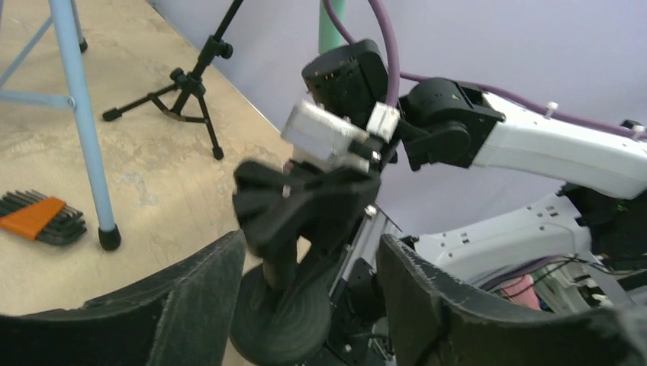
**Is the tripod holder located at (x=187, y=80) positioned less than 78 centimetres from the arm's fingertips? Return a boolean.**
true

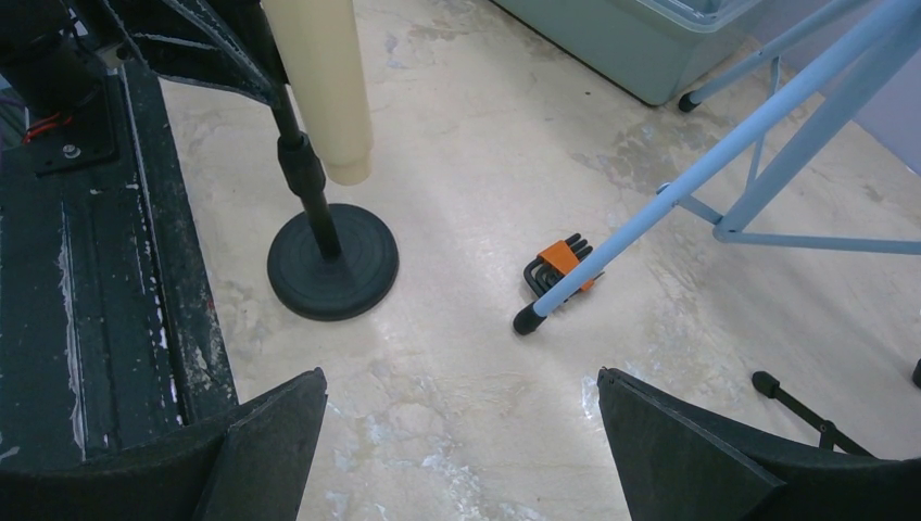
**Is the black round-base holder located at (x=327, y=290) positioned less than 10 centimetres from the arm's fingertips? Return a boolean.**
false

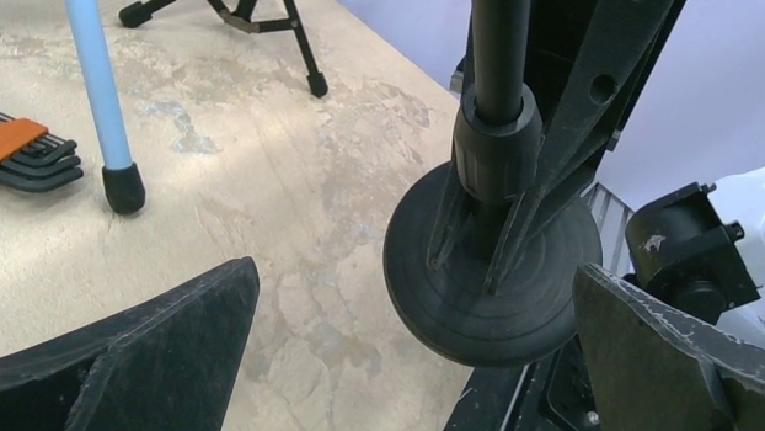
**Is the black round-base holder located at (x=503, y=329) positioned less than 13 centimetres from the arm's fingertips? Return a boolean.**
true

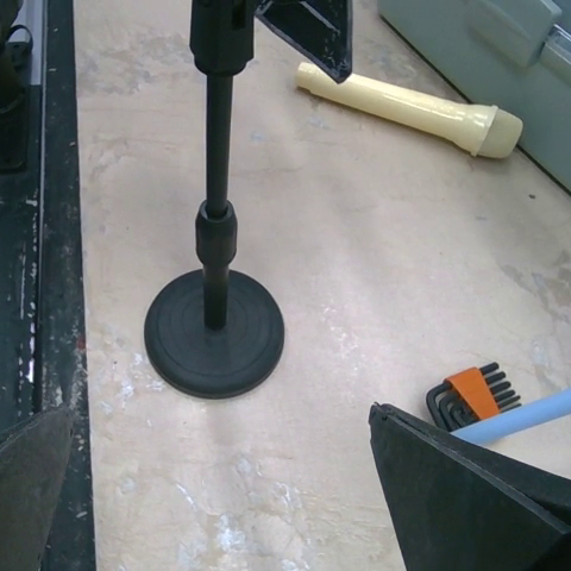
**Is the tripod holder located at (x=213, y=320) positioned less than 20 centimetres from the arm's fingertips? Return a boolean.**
false

